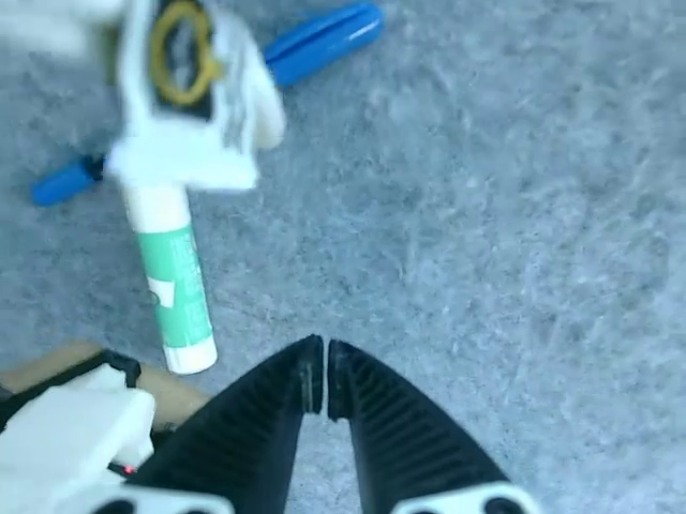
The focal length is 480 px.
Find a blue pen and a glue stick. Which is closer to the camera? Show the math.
Blue pen: at (346, 29), depth ~ 15.9 cm
Glue stick: at (158, 211), depth ~ 18.1 cm
Compare the depths: 15.9 < 18.1
Closer to the camera: blue pen
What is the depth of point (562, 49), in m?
0.16
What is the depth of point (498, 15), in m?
0.16
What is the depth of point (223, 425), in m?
0.09
